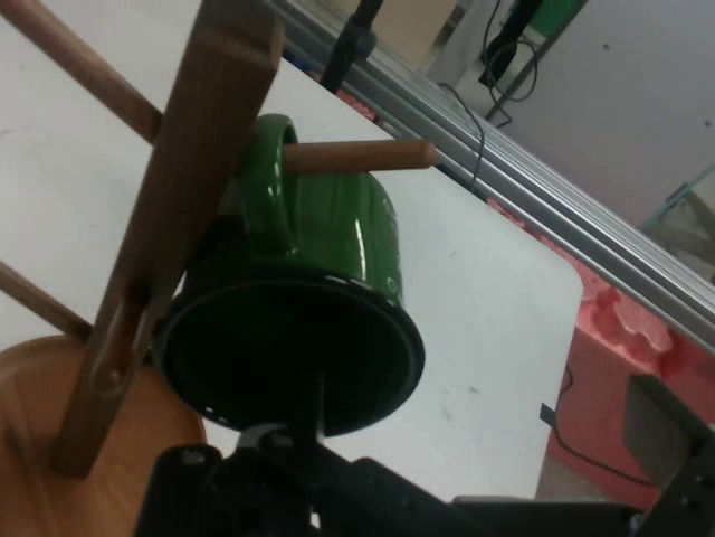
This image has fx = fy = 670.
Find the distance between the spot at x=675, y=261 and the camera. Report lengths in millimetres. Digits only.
999
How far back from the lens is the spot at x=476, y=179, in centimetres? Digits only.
95.5
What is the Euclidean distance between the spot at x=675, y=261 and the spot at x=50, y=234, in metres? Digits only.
0.855
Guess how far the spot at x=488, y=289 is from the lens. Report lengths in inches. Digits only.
26.3
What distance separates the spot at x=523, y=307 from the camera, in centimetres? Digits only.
67.7
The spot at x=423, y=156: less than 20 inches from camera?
Yep.
